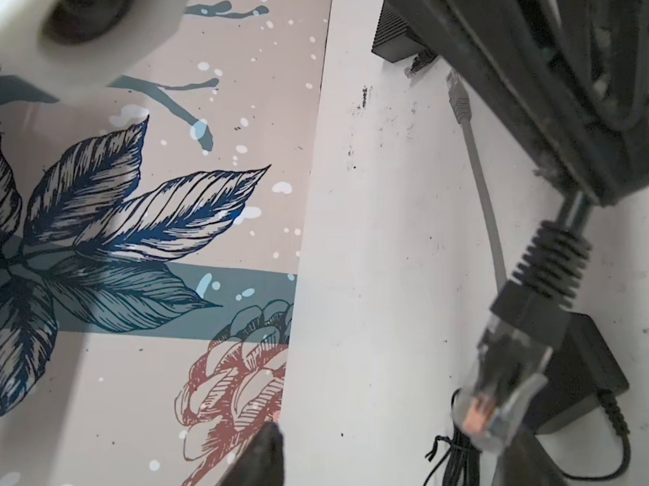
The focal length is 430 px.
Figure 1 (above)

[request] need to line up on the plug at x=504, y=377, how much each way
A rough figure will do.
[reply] 1 in to the right, 1 in up
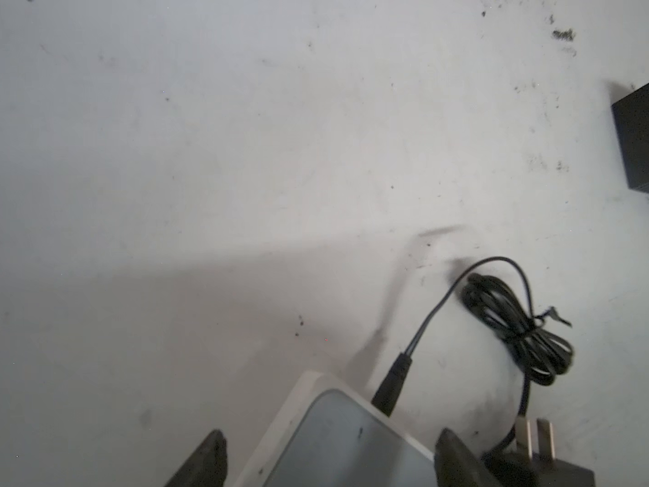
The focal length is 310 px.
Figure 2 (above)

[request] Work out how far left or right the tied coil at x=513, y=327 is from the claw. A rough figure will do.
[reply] 4 in to the right
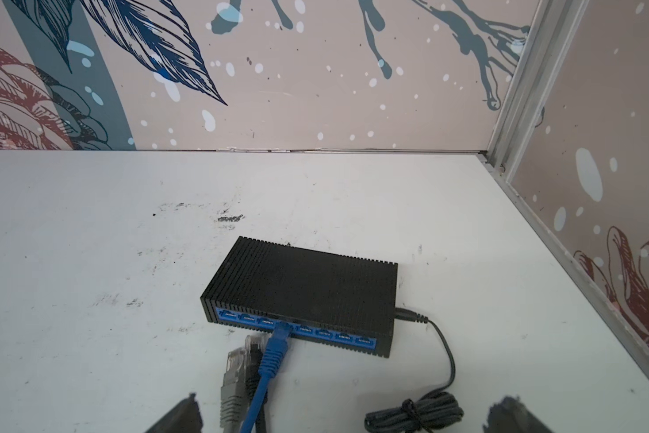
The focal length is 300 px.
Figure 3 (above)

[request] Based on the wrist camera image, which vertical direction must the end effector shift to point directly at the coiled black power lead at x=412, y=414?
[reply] down
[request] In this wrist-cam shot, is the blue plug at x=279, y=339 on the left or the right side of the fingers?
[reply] left
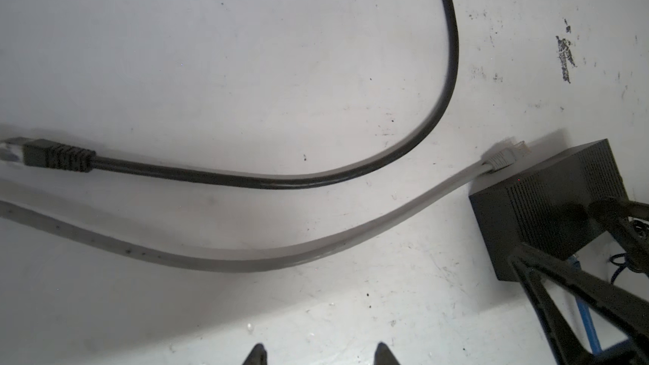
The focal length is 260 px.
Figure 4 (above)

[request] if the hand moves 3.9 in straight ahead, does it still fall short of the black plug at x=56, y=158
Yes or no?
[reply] no
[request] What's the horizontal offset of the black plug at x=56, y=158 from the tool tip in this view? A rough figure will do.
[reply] 5 in to the left
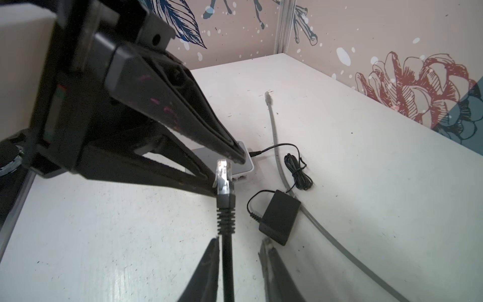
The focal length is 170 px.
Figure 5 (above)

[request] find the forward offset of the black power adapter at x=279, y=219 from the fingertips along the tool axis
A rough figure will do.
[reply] ~3 in
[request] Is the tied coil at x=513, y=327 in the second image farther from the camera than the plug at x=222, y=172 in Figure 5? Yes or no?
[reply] yes
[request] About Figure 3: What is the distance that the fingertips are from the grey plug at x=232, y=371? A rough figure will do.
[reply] ~5 in
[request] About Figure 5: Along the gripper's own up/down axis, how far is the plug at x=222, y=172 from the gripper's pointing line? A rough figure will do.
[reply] 1 in up
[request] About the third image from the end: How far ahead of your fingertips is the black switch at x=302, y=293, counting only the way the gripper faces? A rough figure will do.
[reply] ~5 in
